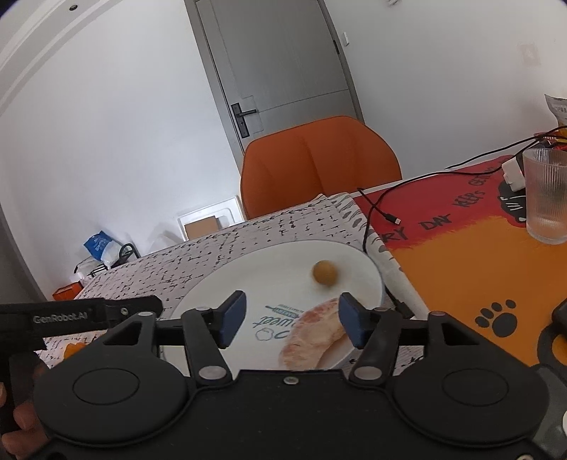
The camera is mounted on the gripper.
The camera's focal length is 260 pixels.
(1) From this vantage point, how far off is the spot at 441,152?
Solution: roughly 0.891 m
(2) How do the spot at 490,256 and the spot at 409,128 compare, which is closer to the camera?
Solution: the spot at 490,256
(3) In this image, which is closer: the spot at 314,413 or the spot at 363,56?
Solution: the spot at 314,413
(4) Camera-to-spot at 475,346 range?
Solution: roughly 0.059 m
(5) Please give distance of the spot at 409,128 from the spot at 441,152.
Solution: roughly 0.249 m
(6) From where this photo was taken, how far away is the spot at 408,26?
Solution: roughly 0.682 m
